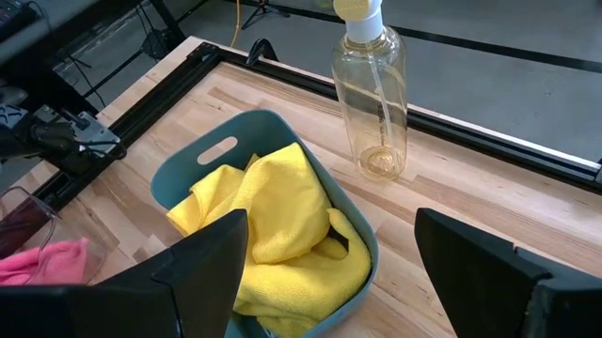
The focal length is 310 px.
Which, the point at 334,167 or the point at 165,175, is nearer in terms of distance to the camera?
the point at 165,175

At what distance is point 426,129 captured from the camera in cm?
46.5

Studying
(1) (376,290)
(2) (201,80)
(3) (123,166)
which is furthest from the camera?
(2) (201,80)

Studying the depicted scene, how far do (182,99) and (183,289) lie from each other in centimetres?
68.7

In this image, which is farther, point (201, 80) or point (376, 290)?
point (201, 80)

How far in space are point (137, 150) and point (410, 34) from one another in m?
1.897

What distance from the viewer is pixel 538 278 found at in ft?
0.200

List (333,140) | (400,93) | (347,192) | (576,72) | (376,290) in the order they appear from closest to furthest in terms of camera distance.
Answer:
(400,93) → (376,290) → (347,192) → (333,140) → (576,72)

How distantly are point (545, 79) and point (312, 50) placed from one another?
1.367m

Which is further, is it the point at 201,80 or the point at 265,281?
the point at 201,80

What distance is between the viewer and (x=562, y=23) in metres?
1.708

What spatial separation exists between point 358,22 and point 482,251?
229mm

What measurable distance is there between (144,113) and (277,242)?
1.634 feet

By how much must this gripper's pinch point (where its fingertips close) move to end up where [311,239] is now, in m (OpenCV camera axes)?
(-0.005, 0.062, 0.245)

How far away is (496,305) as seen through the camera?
0.068 m

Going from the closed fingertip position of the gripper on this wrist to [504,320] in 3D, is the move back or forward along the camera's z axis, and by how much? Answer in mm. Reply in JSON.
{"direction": "back", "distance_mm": 43}

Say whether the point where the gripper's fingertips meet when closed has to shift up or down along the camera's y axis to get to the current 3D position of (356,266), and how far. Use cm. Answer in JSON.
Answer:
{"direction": "down", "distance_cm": 7.9}

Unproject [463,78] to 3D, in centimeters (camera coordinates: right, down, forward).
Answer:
(85.3, -50.0, 166.3)

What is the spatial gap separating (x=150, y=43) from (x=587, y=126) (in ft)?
10.162

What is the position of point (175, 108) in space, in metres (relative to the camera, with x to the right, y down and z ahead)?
(-0.286, -0.134, 0.664)

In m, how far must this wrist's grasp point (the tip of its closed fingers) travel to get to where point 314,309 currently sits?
0.232

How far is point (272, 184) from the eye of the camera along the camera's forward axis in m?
0.332

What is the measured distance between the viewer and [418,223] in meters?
0.106

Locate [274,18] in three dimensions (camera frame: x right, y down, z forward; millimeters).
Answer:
(-270, -1251, 2515)

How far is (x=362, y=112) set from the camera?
0.330 meters

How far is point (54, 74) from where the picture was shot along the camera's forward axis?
78.6cm

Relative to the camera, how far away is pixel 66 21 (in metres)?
0.764
